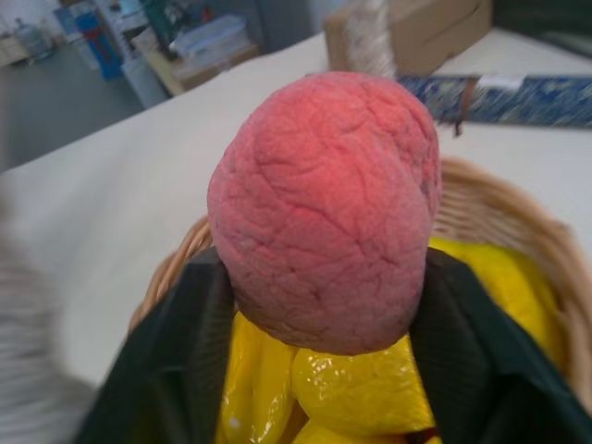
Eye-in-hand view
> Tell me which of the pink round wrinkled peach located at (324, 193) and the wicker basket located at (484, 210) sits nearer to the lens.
The pink round wrinkled peach
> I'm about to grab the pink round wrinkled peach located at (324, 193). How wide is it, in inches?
Roughly 2.0 inches
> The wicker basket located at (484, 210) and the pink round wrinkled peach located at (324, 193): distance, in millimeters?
Roughly 173 millimeters
